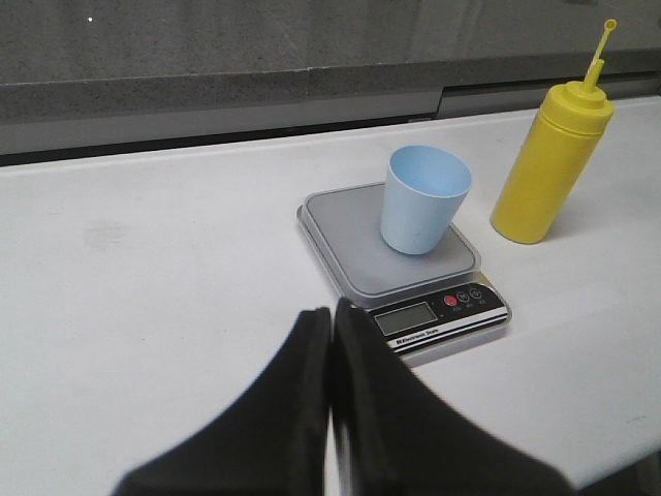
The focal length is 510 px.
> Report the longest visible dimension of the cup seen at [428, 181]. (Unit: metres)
About 0.100 m.
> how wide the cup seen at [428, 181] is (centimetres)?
About 6.5 cm.
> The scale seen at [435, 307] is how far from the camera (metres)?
About 0.457 m.
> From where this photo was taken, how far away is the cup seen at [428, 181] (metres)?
About 0.480 m.
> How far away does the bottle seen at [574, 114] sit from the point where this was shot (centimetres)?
About 46.6 cm.
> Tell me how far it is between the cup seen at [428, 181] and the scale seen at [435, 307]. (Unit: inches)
About 4.6 in.
